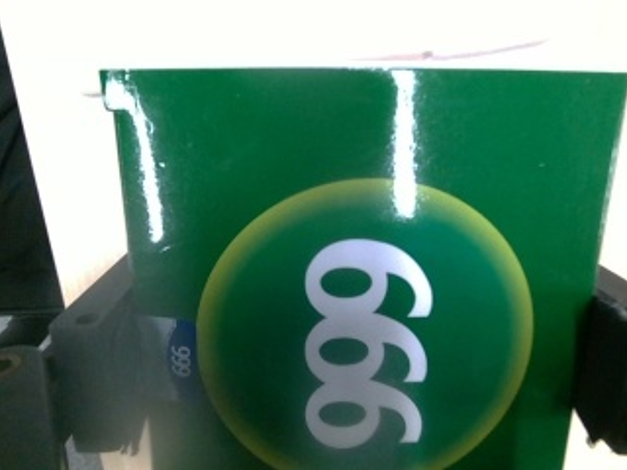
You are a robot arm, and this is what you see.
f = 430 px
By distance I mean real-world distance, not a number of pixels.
Q: What is the direct line distance between point (281, 392) and point (345, 26)?
A: 22.4 cm.
Q: Is a green box visible?
A: Yes.
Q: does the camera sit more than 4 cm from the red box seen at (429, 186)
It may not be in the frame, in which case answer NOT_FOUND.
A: NOT_FOUND
